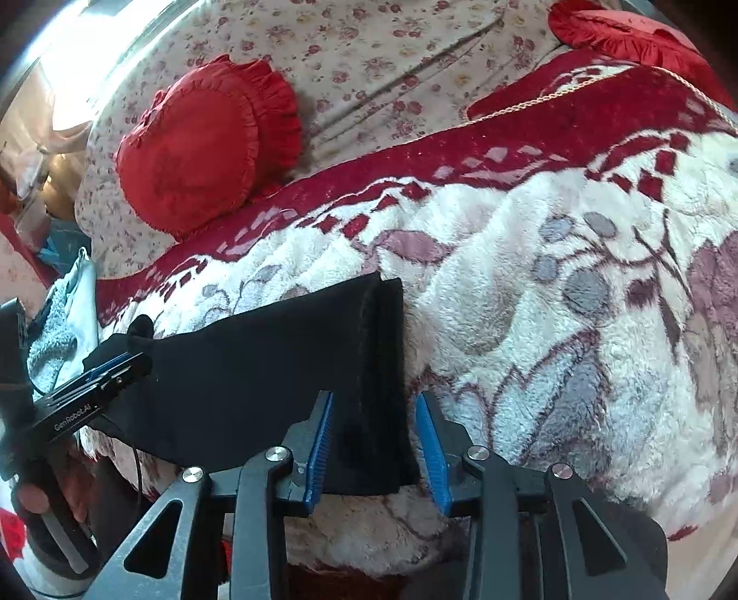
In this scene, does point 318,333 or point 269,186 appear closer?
point 318,333

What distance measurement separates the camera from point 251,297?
8.84 inches

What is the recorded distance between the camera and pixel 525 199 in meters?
0.167

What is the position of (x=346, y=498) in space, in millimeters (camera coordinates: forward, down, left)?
(144, 99, 14)

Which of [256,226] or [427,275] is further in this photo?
[256,226]

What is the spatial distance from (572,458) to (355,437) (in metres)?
0.108

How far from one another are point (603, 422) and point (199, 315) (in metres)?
0.328

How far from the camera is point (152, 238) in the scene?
55.6 centimetres

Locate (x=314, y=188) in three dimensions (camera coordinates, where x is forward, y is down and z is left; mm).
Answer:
(287, -155, 63)

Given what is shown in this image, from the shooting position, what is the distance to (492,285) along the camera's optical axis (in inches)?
6.00

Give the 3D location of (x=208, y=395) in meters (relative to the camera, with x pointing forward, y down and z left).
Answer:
(0.176, 0.049, 0.116)

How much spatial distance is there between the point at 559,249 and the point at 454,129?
0.210m

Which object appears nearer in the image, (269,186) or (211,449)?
(211,449)

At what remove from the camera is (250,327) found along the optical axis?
0.173 metres

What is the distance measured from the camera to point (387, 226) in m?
0.205

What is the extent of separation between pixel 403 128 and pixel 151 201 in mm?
486

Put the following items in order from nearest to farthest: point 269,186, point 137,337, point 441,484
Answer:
point 441,484 → point 137,337 → point 269,186

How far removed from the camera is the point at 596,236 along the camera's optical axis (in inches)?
4.91

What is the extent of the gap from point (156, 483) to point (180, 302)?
21.9 cm

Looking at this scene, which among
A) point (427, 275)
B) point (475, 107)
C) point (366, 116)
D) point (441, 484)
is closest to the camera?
point (441, 484)

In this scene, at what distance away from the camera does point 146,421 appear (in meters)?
0.202

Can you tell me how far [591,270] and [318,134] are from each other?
45.8 centimetres

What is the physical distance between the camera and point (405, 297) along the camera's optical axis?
17.3 centimetres
